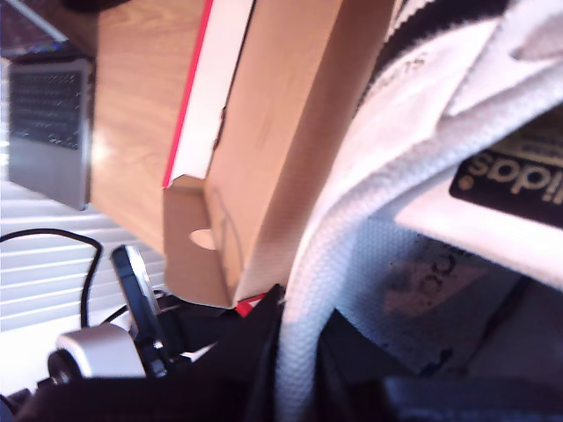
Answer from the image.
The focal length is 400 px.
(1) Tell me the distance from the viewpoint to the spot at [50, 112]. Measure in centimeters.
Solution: 64.3 cm.
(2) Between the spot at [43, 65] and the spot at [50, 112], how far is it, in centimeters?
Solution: 8.0 cm.
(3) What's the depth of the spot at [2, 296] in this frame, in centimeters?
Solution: 80.8 cm.
